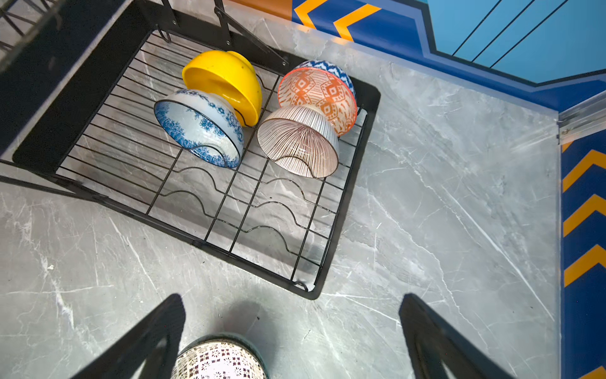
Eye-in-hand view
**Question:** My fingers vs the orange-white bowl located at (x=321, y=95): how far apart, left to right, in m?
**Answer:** 0.045 to the right

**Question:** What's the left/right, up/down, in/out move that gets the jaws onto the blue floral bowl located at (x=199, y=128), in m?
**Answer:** 0.142 to the left / 0.012 up / 0.264 forward

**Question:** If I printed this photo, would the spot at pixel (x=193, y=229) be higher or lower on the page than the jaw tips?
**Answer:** higher

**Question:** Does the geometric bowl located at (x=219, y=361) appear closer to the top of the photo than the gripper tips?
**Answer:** no

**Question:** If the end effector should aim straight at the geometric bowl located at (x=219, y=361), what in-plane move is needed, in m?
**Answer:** 0.077 to the left / 0.164 down

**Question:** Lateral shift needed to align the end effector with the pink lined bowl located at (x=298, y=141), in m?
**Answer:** 0.008 to the right

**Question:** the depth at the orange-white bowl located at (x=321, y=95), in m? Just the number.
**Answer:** 0.340

